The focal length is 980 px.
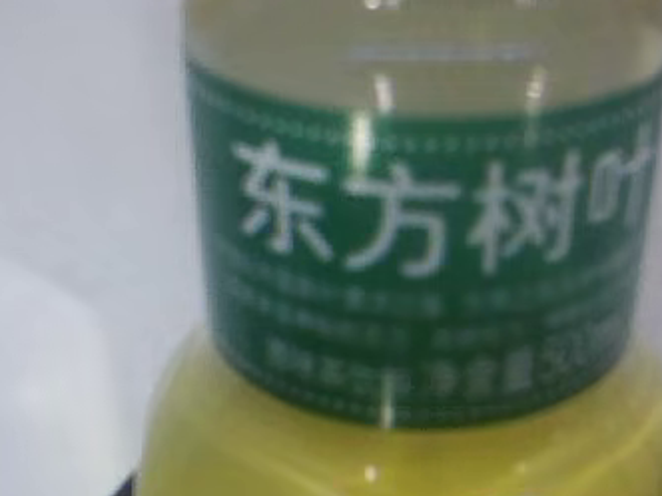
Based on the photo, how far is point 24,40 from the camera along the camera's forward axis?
0.448 feet

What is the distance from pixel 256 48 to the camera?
0.13m

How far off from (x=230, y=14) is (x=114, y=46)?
1.8cm

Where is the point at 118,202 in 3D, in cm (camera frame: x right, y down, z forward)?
(-3.1, -0.7, 14.8)

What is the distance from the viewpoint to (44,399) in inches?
6.58

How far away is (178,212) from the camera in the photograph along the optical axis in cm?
14.8

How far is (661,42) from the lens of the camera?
0.12m

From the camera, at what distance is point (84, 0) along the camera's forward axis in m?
0.13

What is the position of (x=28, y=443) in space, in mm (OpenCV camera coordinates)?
(-51, 33, 172)

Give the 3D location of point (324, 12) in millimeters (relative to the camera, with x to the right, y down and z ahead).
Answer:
(-1, -30, 127)

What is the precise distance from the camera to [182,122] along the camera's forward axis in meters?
0.14

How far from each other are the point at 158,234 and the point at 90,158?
0.01 metres

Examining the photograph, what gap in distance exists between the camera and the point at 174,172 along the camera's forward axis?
5.69 inches

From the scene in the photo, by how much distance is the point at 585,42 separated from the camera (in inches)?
4.86

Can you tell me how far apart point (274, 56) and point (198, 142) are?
1.9 centimetres
